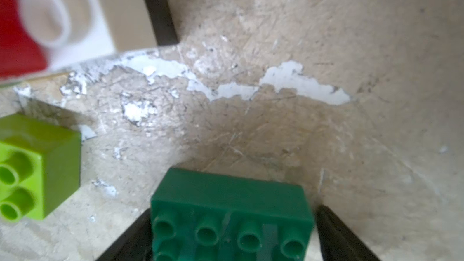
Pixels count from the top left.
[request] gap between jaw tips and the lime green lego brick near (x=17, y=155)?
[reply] About 9.1 centimetres from the lime green lego brick near (x=17, y=155).
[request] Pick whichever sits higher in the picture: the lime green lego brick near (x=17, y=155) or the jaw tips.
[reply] The lime green lego brick near (x=17, y=155) is higher in the picture.
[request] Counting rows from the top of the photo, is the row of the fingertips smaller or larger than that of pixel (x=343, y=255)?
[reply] The row number is smaller for the fingertips.
